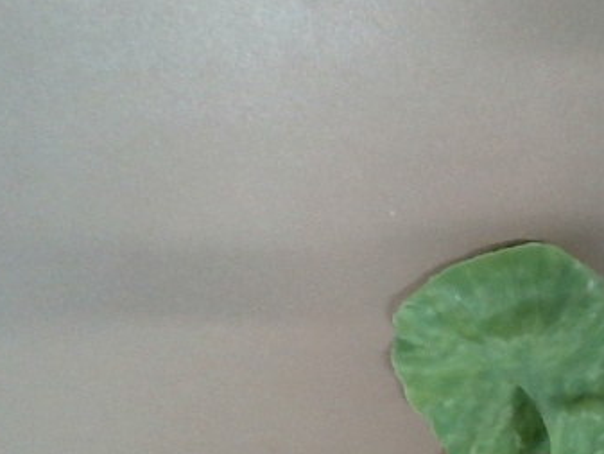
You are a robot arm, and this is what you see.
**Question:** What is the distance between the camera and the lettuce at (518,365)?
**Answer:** Measured from the camera, the lettuce at (518,365) is 28.5 centimetres away.

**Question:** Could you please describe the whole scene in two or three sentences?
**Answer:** A green, leafy item resembling a piece of lettuce sits in the lower right corner, partly cut off by the edge of the photo. The rest of the view is a plain greyish-brown surface with soft shading across it. Nothing else stands out on the surface.

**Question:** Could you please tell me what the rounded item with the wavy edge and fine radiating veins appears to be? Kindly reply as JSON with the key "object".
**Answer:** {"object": "lettuce leaf"}

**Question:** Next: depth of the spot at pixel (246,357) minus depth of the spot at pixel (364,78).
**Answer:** From the camera, the spot at pixel (246,357) is more distant than the spot at pixel (364,78) by 5.1 centimetres.

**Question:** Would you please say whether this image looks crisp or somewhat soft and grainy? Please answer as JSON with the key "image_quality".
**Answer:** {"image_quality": "somewhat soft and grainy"}

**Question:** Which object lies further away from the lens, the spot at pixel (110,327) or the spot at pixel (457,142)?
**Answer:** Between the spot at pixel (457,142) and the spot at pixel (110,327), the one that lies farther from the camera is the spot at pixel (110,327).

